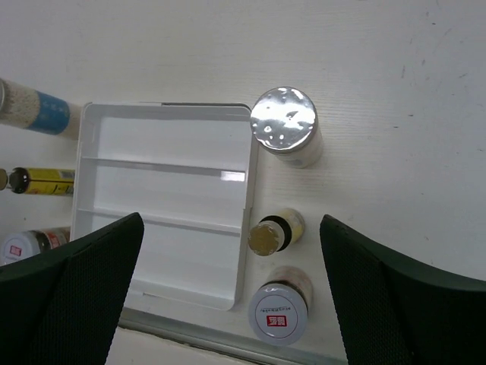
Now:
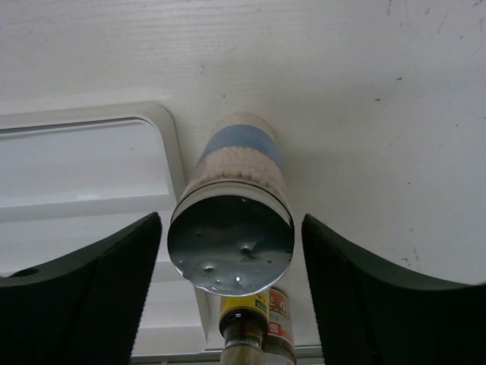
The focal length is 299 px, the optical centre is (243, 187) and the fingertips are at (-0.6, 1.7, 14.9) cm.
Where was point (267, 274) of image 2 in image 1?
[297, 135]
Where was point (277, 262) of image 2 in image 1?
[305, 128]
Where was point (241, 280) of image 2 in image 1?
[282, 139]
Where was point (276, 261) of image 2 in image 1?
[303, 126]
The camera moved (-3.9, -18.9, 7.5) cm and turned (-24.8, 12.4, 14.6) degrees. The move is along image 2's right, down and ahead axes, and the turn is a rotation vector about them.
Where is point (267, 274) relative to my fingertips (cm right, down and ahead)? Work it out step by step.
In image 1: (297, 135)
Lens distortion: small
Corrected for the turn = (297, 135) rotated by (24.8, -12.4, -14.6) degrees = (199, -23)
Shift in y = -23 - 274 = -297 px
Pixels from centre = -23 - 187 = -210 px
Depth = (focal length × move down - pixels from centre × move ahead) / shift = (299 × (-18.9) - (-210) × 7.5) / (-297) = (-5651.1 - (-1575)) / (-297) = -4076.1 / (-297) = 13.7 cm
Right of the camera = (x - centre x) × depth / focal length = (267 - 243) × 13.7 / 299 = 1.1 cm
Down from the camera = (y - centre y) × depth / focal length = (274 - 187) × 13.7 / 299 = 4.0 cm
From the fingertips = (right, down, depth) - fingertips = (1.1, 4.0, 13.7) - (-0.6, 1.7, 14.9) = (1.7, 2.3, -1.2) cm
Would closing now pinch that exact spot? maybe
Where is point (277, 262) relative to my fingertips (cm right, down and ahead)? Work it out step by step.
In image 1: (305, 128)
Lens distortion: small
Corrected for the turn = (305, 128) rotated by (24.8, -12.4, -14.6) degrees = (206, -35)
Shift in y = -35 - 262 = -297 px
Pixels from centre = -35 - 187 = -222 px
Depth = (focal length × move down - pixels from centre × move ahead) / shift = (299 × (-18.9) - (-222) × 7.5) / (-297) = (-5651.1 - (-1665)) / (-297) = -3986.1 / (-297) = 13.4 cm
Right of the camera = (x - centre x) × depth / focal length = (277 - 243) × 13.4 / 299 = 1.5 cm
Down from the camera = (y - centre y) × depth / focal length = (262 - 187) × 13.4 / 299 = 3.4 cm
From the fingertips = (right, down, depth) - fingertips = (1.5, 3.4, 13.4) - (-0.6, 1.7, 14.9) = (2.1, 1.7, -1.5) cm
Would closing now pinch that exact spot? maybe
